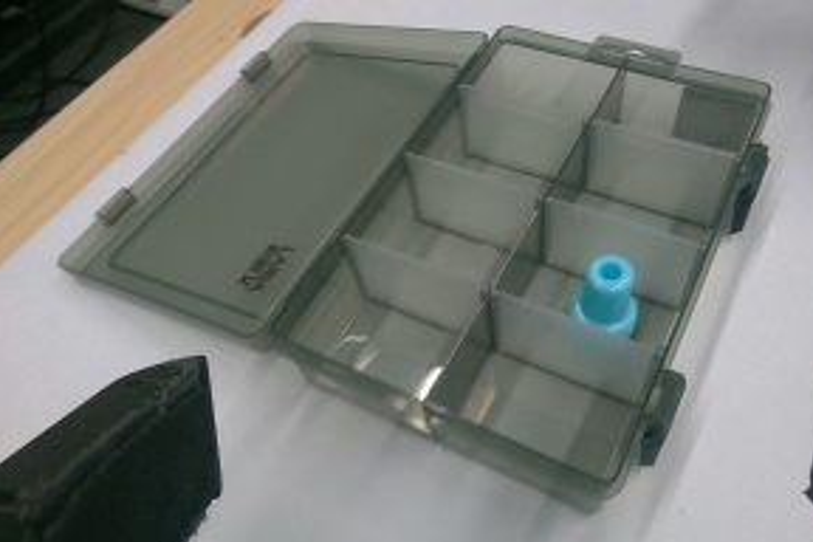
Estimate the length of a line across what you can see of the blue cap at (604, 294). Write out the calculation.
True span ~ 2.0 cm
Opposite edges: (577, 294), (633, 294)
Apparent span = 633 - 577 = 56 px
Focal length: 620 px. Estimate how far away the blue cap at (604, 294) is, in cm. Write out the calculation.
Distance = focal length * true span / apparent span = 620 * 2.0 / 56 = 22.1 cm
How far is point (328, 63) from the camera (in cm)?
35.5
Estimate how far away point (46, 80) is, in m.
1.569
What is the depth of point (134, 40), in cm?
163.8
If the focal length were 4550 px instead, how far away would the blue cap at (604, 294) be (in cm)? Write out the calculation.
Distance = focal length * true span / apparent span = 4550 * 2.0 / 56 = 162.5 cm
